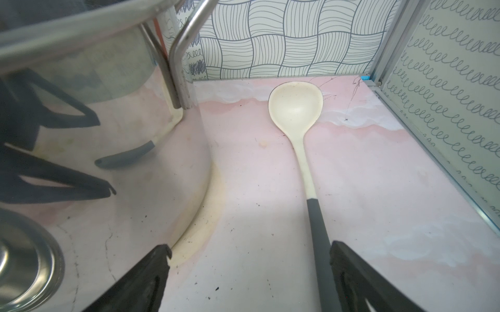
### gripper has to go right for the spoon at 295,99? Return a boolean.
true

### Along the approach axis, how far is the spoon at 295,99 ahead of the jaws?
About 20.4 centimeters along the axis.

### Please tell me if, in the camera image, the end effector must shift up or down to be aimed at the spoon at 295,99.
Needs to go up.

